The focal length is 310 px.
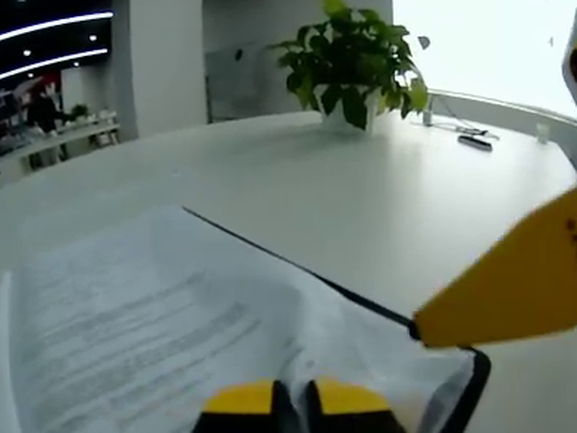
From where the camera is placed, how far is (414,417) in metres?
0.097

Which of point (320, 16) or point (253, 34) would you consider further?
point (253, 34)

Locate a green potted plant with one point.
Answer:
(354, 56)

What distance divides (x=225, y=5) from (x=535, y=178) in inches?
153.21

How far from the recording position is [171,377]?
0.382 ft

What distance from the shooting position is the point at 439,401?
0.341 feet

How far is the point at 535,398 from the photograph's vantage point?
0.094 m

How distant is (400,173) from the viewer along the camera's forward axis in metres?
0.430

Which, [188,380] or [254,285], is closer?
[188,380]

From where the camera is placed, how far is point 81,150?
383.8 cm

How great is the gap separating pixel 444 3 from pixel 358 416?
2.572m

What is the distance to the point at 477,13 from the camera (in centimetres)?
154.2

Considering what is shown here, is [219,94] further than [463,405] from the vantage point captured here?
Yes

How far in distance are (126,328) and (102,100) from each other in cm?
729.2

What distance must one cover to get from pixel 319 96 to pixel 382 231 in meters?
0.508

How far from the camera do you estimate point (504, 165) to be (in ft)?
1.716

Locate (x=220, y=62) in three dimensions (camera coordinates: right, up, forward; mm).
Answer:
(-779, 1789, 3201)

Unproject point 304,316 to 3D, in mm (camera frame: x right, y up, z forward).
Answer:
(8, -50, 150)
